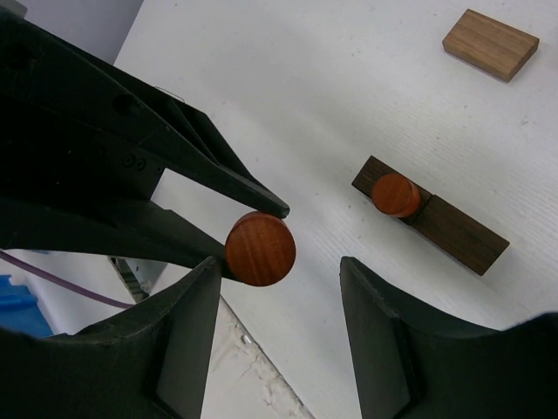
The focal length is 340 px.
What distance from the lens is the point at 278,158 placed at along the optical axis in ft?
1.176

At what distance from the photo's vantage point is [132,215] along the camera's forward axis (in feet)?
0.498

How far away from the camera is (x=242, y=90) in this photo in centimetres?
39.4

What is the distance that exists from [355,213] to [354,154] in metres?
0.053

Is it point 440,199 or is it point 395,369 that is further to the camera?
point 440,199

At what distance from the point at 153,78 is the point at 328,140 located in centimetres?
31.3

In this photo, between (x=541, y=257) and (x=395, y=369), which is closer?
(x=395, y=369)

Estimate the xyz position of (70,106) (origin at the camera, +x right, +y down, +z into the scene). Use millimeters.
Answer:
(-78, -39, 123)

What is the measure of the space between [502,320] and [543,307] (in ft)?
0.088

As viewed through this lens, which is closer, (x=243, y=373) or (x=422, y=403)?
(x=422, y=403)

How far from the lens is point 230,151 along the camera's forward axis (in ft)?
0.542

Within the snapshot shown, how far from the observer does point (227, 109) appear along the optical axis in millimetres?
407

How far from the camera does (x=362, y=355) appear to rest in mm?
108

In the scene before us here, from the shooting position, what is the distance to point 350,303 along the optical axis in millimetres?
126

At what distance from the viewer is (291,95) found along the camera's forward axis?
1.167 ft

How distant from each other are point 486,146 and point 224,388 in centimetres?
34.6

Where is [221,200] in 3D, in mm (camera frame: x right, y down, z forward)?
(-76, -17, 402)
